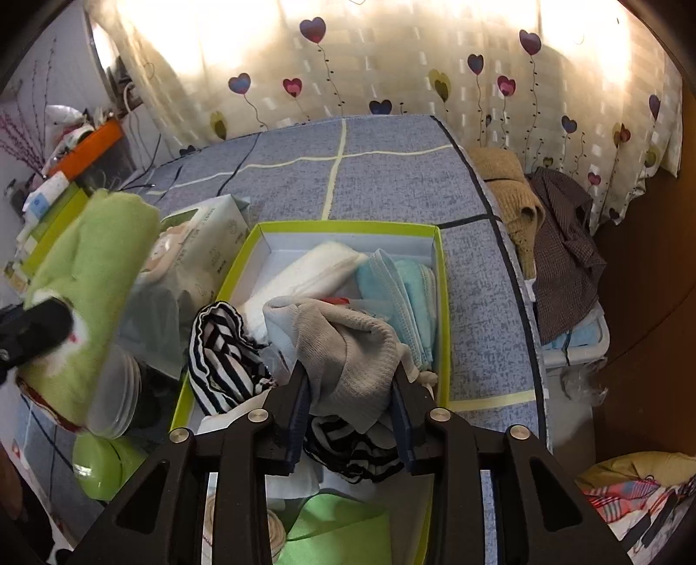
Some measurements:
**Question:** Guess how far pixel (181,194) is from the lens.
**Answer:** I'd estimate 35.8cm.

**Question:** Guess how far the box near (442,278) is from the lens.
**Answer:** I'd estimate 16.6cm.

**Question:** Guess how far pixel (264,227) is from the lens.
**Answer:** I'd estimate 21.6cm.

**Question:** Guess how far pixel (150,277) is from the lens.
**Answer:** I'd estimate 14.7cm.

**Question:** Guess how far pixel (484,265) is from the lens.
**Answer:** I'd estimate 19.0cm.

